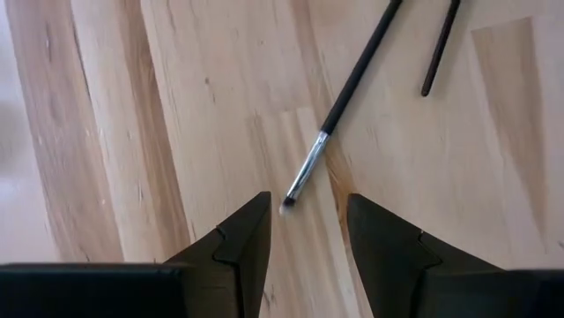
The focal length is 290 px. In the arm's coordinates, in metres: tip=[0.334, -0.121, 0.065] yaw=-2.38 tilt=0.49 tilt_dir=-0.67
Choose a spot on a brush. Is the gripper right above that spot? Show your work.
Brush: at (337, 109)
Spot straight below the gripper: (309, 207)
Gap right in the picture ≈ 0.016 m
Gap up in the picture ≈ 0.053 m
Picture right, in the arm's axes = (cos(yaw), sin(yaw)) = (cos(-2.38), sin(-2.38)) = (-0.724, -0.690)
Picture up, in the arm's axes = (-sin(yaw), cos(yaw)) = (0.690, -0.724)
Move = gap right * picture right + gap up * picture up = 0.016 * (-0.724, -0.690) + 0.053 * (0.690, -0.724) = (0.025, -0.049) m
Goal = tip + move = (0.334, -0.121) + (0.025, -0.049) = (0.359, -0.170) m
Length of the move = sqrt(0.025^2 + (-0.049)^2) = 0.055 m
Lined up (within 0.02 m)? 0.055 >= 0.02, so no
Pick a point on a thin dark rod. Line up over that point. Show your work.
Thin dark rod: at (453, 13)
Spot straight below the gripper: (309, 207)
Gap right in the picture ≈ 0.080 m
Gap up in the picture ≈ 0.104 m
Picture right, in the arm's axes = (cos(yaw), sin(yaw)) = (cos(-2.38), sin(-2.38)) = (-0.724, -0.690)
Picture up, in the arm's axes = (-sin(yaw), cos(yaw)) = (0.690, -0.724)
Move = gap right * picture right + gap up * picture up = 0.080 * (-0.724, -0.690) + 0.104 * (0.690, -0.724) = (0.014, -0.130) m
Goal = tip + move = (0.334, -0.121) + (0.014, -0.130) = (0.348, -0.251) m
Length of the move = sqrt(0.014^2 + (-0.130)^2) = 0.131 m
Lined up before moving (within 0.02 m)? 0.131 >= 0.02, so no
